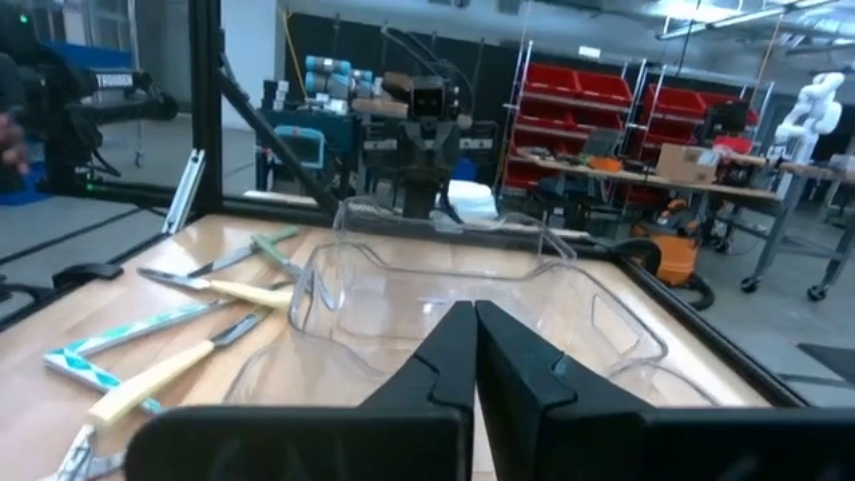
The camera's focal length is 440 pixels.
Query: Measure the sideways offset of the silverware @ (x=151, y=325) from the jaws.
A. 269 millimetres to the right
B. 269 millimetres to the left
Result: B
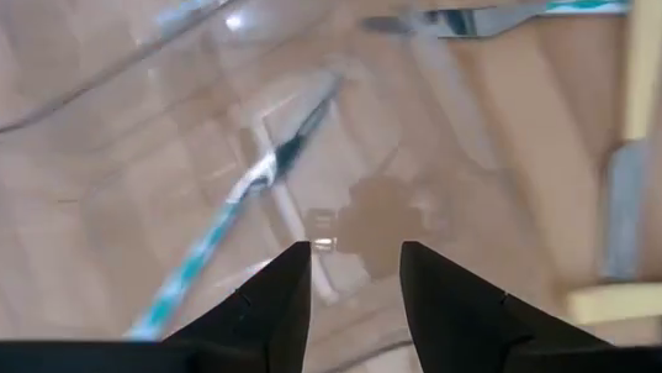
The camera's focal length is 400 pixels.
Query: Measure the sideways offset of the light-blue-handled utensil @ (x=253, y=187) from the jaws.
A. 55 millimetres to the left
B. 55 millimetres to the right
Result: A
